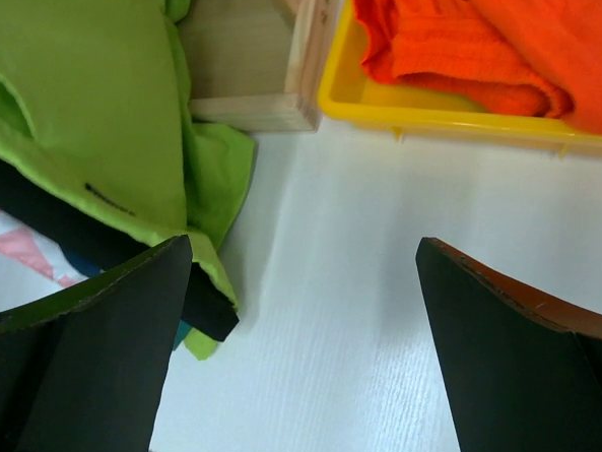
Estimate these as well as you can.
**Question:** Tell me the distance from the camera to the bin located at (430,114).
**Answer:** It's roughly 0.270m from the lens.

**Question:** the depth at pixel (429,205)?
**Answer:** Looks like 0.320m.

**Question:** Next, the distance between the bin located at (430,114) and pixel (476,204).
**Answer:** It's about 0.084m.

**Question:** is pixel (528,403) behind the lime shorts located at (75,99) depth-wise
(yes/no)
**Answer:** No.

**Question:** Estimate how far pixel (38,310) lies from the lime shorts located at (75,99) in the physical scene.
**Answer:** That's roughly 0.182m.

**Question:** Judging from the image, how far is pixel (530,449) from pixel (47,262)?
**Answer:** Around 0.292m.

